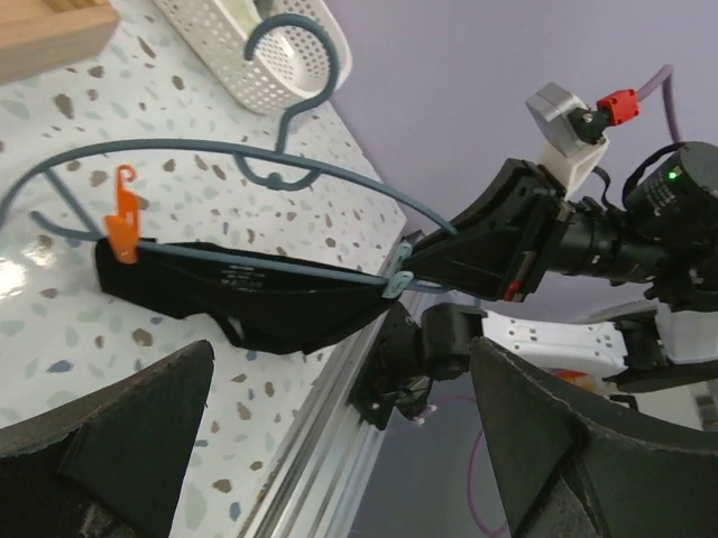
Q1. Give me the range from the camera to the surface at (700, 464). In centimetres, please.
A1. 5 cm

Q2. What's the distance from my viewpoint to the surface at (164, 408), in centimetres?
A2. 11 cm

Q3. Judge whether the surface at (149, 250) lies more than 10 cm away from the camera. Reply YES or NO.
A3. YES

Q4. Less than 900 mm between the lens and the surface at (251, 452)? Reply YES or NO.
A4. YES

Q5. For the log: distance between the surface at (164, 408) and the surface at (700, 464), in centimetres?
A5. 11 cm

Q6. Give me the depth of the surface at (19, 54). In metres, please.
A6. 0.34 m

